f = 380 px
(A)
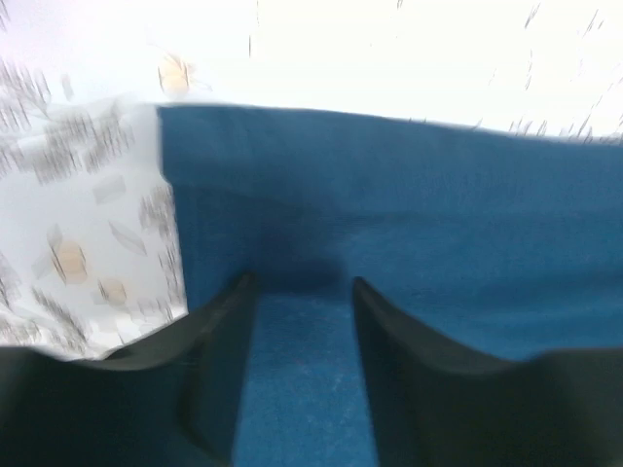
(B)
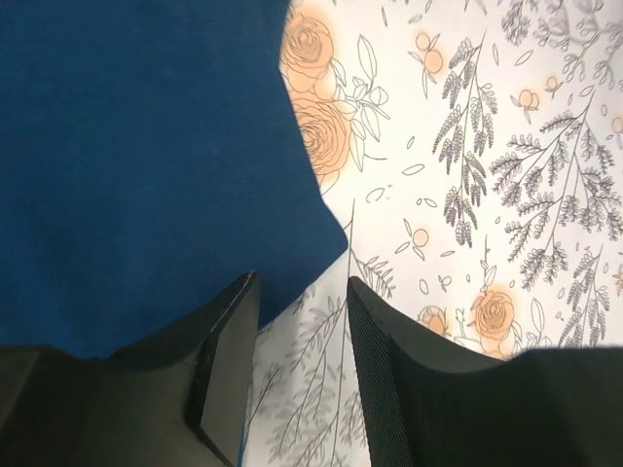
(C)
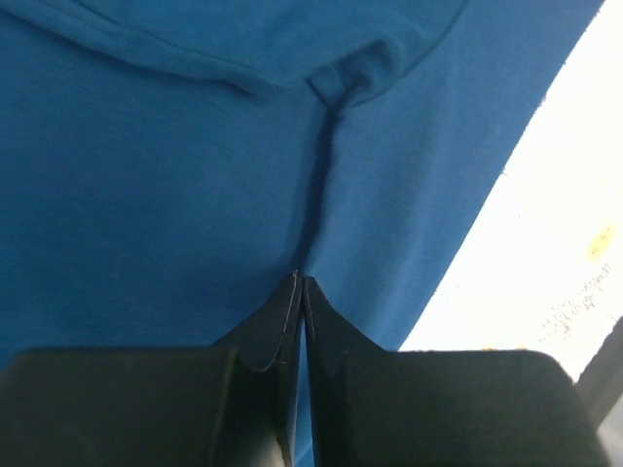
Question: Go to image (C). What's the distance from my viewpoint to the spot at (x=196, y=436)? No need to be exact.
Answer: That's 3 centimetres.

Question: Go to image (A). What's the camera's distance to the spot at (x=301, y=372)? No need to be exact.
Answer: It's about 17 centimetres away.

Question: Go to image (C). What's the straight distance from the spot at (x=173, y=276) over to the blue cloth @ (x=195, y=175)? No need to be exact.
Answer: That's roughly 4 centimetres.

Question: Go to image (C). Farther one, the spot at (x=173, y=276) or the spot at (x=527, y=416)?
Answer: The spot at (x=173, y=276) is further away.

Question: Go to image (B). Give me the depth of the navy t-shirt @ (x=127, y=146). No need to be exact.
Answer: Approximately 15 centimetres.

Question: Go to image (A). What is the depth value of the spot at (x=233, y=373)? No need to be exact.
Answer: 11 centimetres.

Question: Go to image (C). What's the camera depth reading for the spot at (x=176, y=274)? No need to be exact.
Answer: About 14 centimetres from the camera.

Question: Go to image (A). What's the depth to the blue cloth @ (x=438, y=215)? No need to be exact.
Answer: Somewhere near 15 centimetres.

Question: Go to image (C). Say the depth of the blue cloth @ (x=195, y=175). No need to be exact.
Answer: It's about 13 centimetres away.

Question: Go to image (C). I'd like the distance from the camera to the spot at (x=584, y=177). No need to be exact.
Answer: I'd estimate 23 centimetres.

